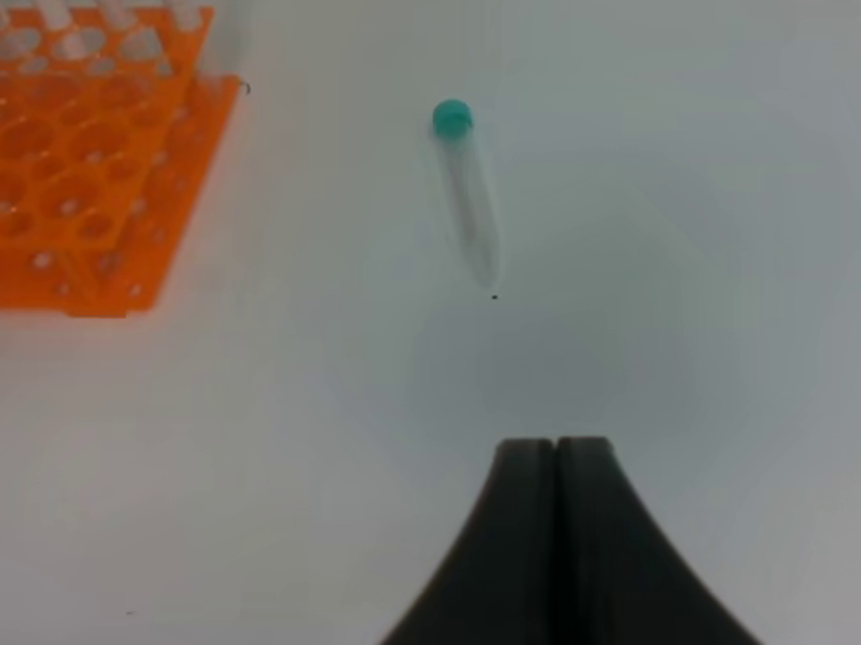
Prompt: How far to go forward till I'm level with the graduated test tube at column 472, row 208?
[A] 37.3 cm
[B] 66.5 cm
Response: A

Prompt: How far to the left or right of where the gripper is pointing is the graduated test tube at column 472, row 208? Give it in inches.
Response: Left 0.6 in

